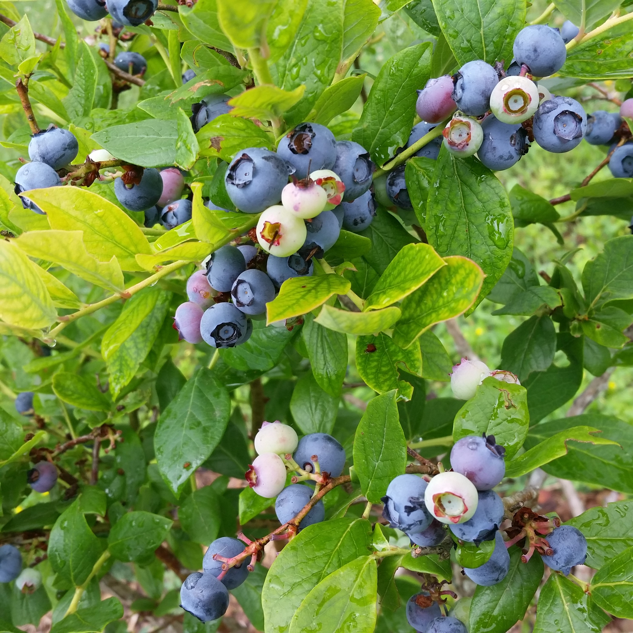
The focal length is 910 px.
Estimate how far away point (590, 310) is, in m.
0.32
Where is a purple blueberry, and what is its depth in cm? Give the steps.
Position in the image: (308, 148)
Endpoints: (277, 150), (335, 146)
Apparent span = √((335 − 277)² + (150 − 146)²) = 58 px
Physical span ≈ 1.4 cm
Distance = focal length × physical span ÷ apparent span = 910 × 1.4 ÷ 58 = 22.0 cm
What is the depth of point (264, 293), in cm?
23.5
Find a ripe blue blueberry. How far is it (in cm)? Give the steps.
Position in the image: (255, 179)
Endpoints: (238, 208), (273, 152)
Apparent span = √((273 − 238)² + (208 − 152)²) = 66 px
Physical span ≈ 1.5 cm
Distance = focal length × physical span ÷ apparent span = 910 × 1.5 ÷ 66 = 20.7 cm
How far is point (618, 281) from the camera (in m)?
0.31
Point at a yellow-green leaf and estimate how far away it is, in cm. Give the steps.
Position in the image: (93, 223)
Endpoints: (33, 189), (150, 252)
Apparent span = √((150 − 33)² + (252 − 189)²) = 133 px
Physical span ≈ 3.3 cm
Distance = focal length × physical span ÷ apparent span = 910 × 3.3 ÷ 133 = 22.6 cm
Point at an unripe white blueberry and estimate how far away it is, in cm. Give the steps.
Position in the image: (451, 497)
Endpoints: (427, 485), (474, 511)
Apparent span = √((474 − 427)² + (511 − 485)²) = 54 px
Physical span ≈ 1.3 cm
Distance = focal length × physical span ÷ apparent span = 910 × 1.3 ÷ 54 = 21.9 cm
